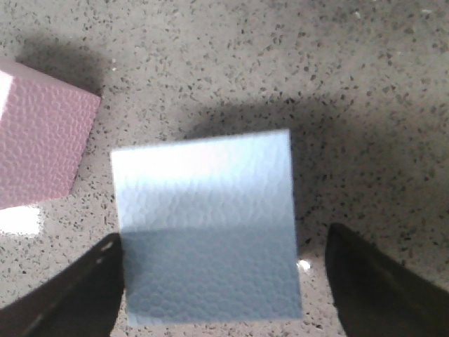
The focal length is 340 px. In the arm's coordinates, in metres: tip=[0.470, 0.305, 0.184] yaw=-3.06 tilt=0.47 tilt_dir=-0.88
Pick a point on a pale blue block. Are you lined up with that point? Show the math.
Pale blue block: at (206, 217)
Where the gripper would land: (231, 255)
Gap right in the image: about -0.006 m
Gap up in the image: about 0.014 m
Image right, in the arm's axes = (cos(yaw), sin(yaw)) = (cos(-3.06), sin(-3.06)) = (-0.997, -0.082)
Image up, in the arm's axes = (-sin(yaw), cos(yaw)) = (0.082, -0.997)
Move = gap right * image right + gap up * image up = -0.006 * (-0.997, -0.082) + 0.014 * (0.082, -0.997) = (0.007, -0.013) m
Goal = tip + move = (0.470, 0.305) + (0.007, -0.013) = (0.477, 0.292) m
Length of the move = sqrt(0.007^2 + (-0.013)^2) = 0.015 m
Lined up (within 0.02 m)? 0.015 < 0.02, so yes
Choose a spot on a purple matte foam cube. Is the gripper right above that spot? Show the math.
Purple matte foam cube: at (47, 114)
Where the gripper would land: (231, 255)
Gap right in the image: about -0.089 m
Gap up in the image: about 0.055 m
Image right, in the arm's axes = (cos(yaw), sin(yaw)) = (cos(-3.06), sin(-3.06)) = (-0.997, -0.082)
Image up, in the arm's axes = (-sin(yaw), cos(yaw)) = (0.082, -0.997)
Move = gap right * image right + gap up * image up = -0.089 * (-0.997, -0.082) + 0.055 * (0.082, -0.997) = (0.093, -0.048) m
Goal = tip + move = (0.470, 0.305) + (0.093, -0.048) = (0.563, 0.257) m
Length of the move = sqrt(0.093^2 + (-0.048)^2) = 0.105 m
Lined up (within 0.02 m)? 0.105 >= 0.02, so no
